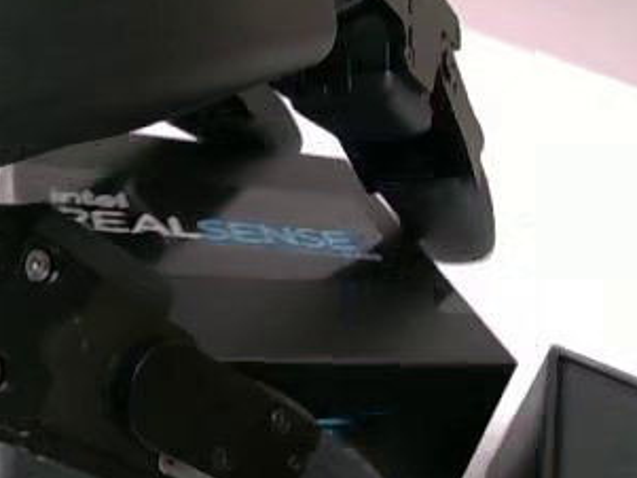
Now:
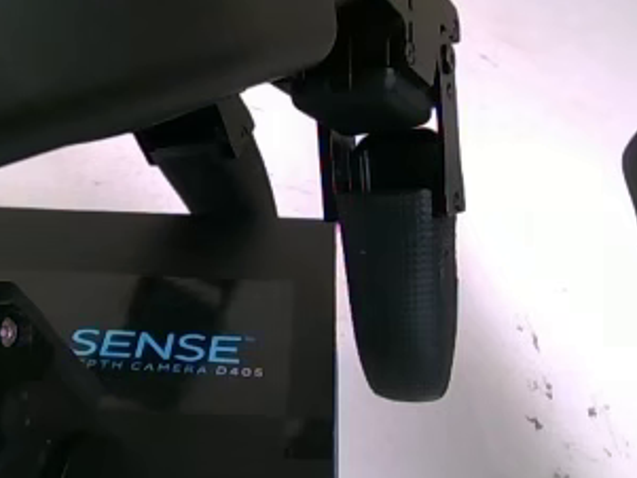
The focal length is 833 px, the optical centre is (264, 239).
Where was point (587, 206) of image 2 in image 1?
out of view
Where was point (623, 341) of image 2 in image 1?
out of view
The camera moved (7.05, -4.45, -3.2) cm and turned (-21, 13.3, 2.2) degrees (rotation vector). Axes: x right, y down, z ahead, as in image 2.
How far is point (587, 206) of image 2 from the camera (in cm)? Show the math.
Match in image 1: out of view, so can't triangulate
Estimated depth ≈ 37.1 cm
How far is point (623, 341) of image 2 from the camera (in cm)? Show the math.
Match in image 1: out of view, so can't triangulate
Estimated depth ≈ 32.3 cm
